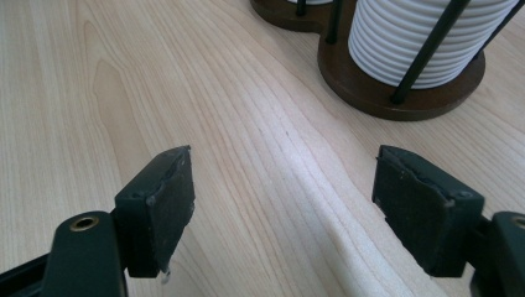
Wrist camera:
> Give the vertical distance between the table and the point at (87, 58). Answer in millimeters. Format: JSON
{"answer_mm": 0}
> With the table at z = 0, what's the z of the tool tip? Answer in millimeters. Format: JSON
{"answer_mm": 47}
